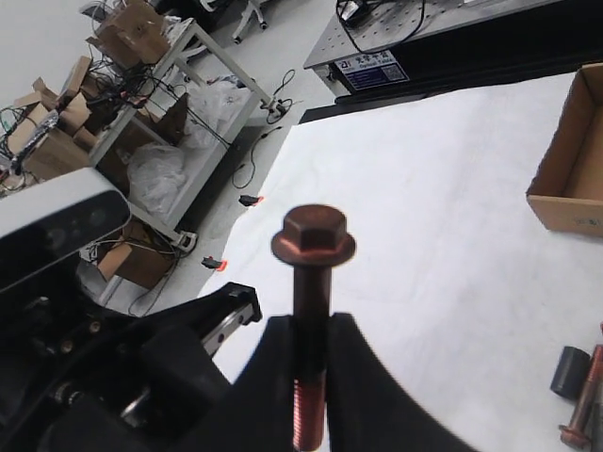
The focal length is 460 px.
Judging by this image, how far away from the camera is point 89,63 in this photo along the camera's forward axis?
1.925 metres

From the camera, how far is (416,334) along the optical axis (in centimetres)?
41.9

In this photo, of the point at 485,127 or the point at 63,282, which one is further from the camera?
the point at 485,127

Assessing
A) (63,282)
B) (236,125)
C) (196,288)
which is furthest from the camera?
(236,125)

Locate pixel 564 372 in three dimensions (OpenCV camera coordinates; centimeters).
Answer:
(17.4, 11.3, 31.6)

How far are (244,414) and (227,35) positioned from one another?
3.228 metres

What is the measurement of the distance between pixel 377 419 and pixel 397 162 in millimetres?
505

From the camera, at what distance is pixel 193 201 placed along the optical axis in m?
2.200

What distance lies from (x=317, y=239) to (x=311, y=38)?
2352 mm

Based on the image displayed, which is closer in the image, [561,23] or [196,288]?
[561,23]

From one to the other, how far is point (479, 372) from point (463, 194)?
178 millimetres

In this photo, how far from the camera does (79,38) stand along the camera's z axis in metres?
2.888

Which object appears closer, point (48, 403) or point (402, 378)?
point (48, 403)

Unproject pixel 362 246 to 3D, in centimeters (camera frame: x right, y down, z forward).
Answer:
(6.1, 4.6, 52.1)

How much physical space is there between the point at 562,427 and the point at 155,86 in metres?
1.848

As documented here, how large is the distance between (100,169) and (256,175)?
69.9 cm

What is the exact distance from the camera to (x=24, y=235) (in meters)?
0.165

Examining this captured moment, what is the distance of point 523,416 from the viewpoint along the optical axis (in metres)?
0.331

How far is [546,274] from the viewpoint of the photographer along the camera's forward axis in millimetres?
374

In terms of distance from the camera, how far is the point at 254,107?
2096mm

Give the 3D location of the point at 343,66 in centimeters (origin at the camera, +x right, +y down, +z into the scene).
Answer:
(5.5, -21.6, 72.0)

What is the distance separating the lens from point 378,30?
0.664 m

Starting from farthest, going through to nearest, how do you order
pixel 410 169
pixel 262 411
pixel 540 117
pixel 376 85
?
pixel 376 85 → pixel 410 169 → pixel 540 117 → pixel 262 411
